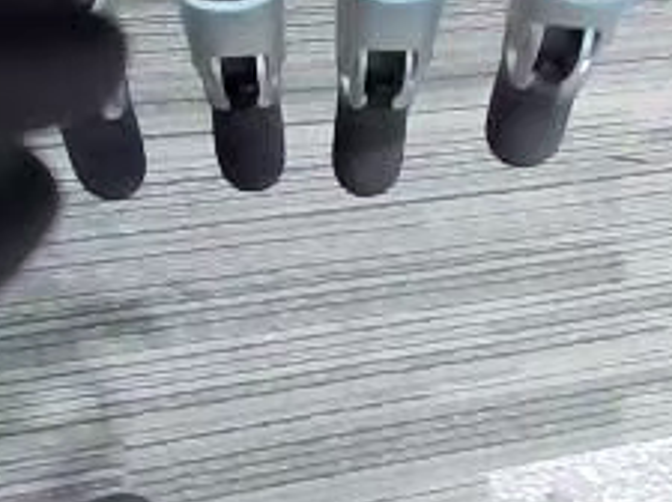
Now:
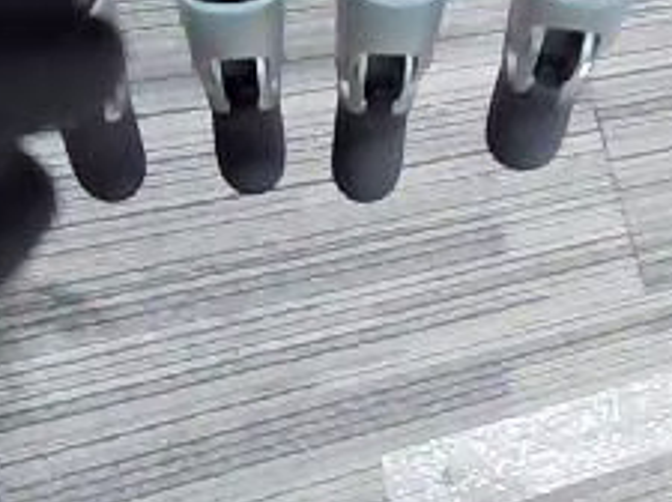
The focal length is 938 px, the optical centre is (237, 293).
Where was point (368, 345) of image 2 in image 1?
[481, 361]
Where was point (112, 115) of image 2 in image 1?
on the gripper
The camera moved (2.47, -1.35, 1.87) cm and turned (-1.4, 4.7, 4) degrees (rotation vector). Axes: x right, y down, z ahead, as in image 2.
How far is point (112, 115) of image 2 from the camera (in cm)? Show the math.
Match in image 1: it moves with the camera, so can't triangulate
Depth: about 16.8 cm
